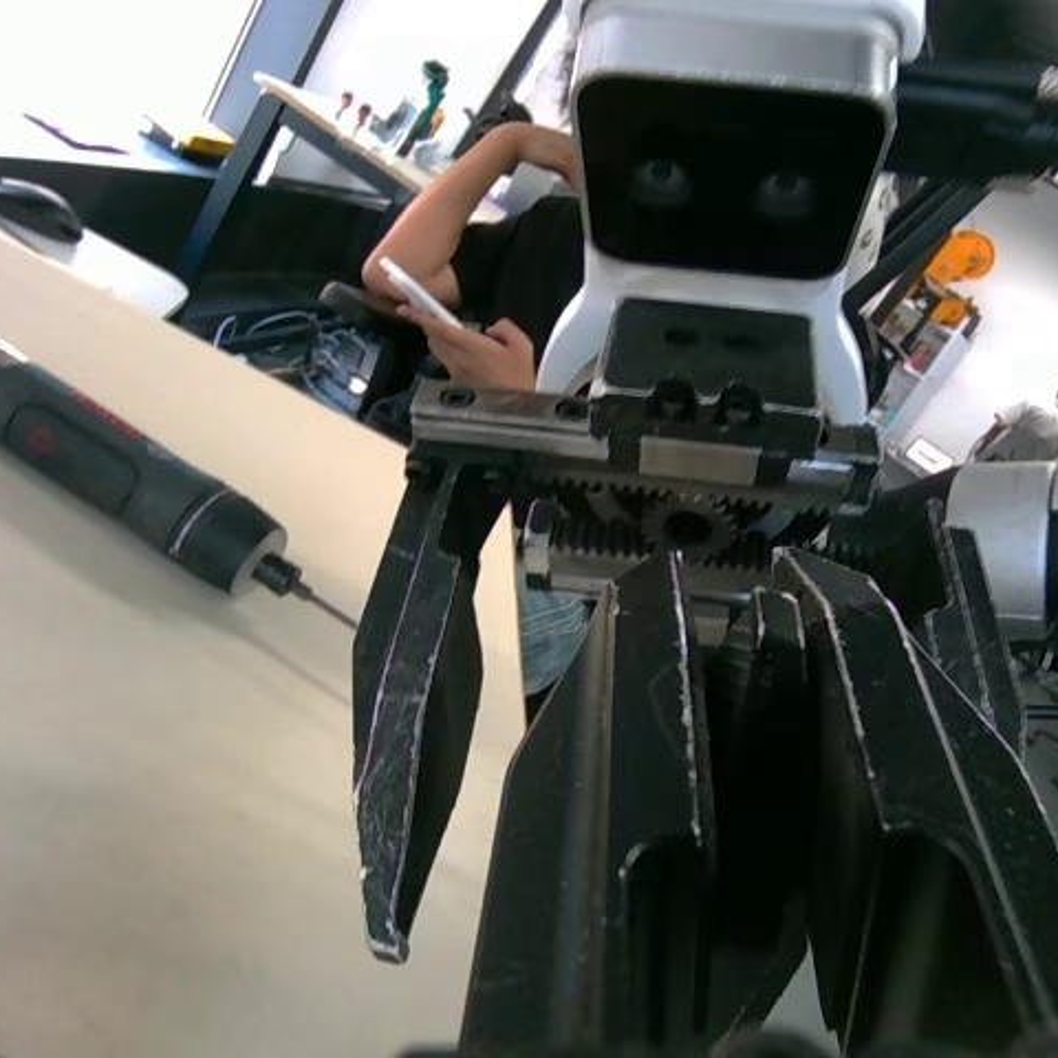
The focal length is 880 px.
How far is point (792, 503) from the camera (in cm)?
14.1
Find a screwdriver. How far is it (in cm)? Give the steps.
Position in the image: (201, 523)
Edge pixels: (121, 524), (169, 452)
Apparent span = √((169 − 121)² + (524 − 452)²) = 87 px
Physical span ≈ 3.6 cm
Distance from the camera = focal length × physical span ÷ apparent span = 880 × 3.6 ÷ 87 = 36.4 cm
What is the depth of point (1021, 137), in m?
0.119
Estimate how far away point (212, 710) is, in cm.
31.8
